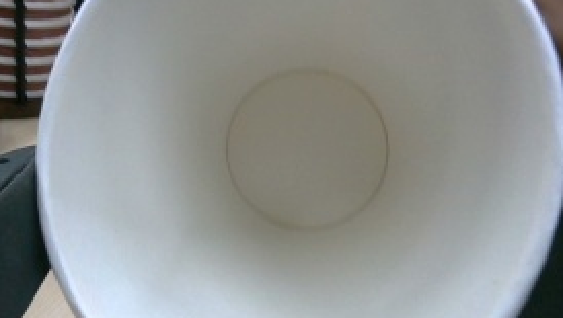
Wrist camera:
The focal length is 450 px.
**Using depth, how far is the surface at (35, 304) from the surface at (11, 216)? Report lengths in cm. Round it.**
About 16 cm.

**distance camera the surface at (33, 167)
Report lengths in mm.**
Its depth is about 69 mm.

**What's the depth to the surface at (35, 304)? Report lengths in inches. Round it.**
Depth: 8 in.

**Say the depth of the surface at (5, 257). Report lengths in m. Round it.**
Its depth is about 0.06 m.

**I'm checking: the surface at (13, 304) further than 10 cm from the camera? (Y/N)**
N

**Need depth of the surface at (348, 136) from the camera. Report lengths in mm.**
Approximately 119 mm.

